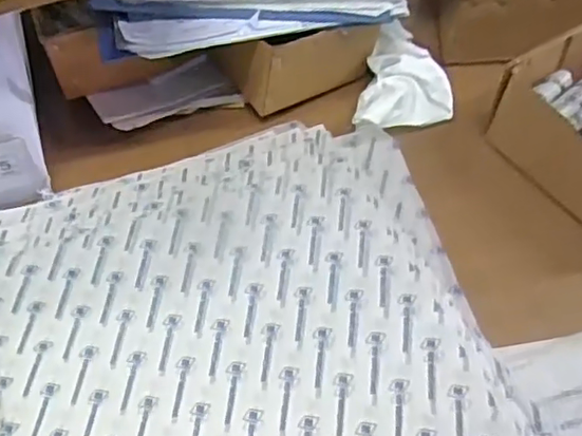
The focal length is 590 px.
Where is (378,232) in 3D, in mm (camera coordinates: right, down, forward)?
(81, 18, 613)

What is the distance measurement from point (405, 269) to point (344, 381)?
0.129 m

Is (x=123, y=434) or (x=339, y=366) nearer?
(x=123, y=434)

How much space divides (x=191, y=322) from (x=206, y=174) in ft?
0.611

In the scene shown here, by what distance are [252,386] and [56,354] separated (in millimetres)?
185

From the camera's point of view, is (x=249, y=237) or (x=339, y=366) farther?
(x=249, y=237)

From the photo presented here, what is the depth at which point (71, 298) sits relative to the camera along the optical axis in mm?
550

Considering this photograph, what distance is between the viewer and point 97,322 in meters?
0.537

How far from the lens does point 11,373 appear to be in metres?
0.496

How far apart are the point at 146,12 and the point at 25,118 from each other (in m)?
0.176

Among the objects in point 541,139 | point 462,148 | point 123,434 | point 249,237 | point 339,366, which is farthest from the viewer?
point 462,148

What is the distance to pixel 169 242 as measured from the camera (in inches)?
23.42

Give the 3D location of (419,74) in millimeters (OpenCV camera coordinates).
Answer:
(135, -154, 743)

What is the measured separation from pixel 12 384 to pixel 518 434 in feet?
1.406

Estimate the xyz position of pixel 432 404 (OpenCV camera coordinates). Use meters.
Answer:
(0.114, 0.156, 0.504)

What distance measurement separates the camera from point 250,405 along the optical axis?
49.4cm

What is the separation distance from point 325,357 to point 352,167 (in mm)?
231

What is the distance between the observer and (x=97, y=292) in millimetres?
556

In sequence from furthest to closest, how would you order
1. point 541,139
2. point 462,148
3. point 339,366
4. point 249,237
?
point 462,148 > point 541,139 > point 249,237 > point 339,366

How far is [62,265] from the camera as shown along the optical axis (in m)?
0.574

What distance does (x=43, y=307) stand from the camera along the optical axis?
0.542 metres

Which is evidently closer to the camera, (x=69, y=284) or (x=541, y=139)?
(x=69, y=284)

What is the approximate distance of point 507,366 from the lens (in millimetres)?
555
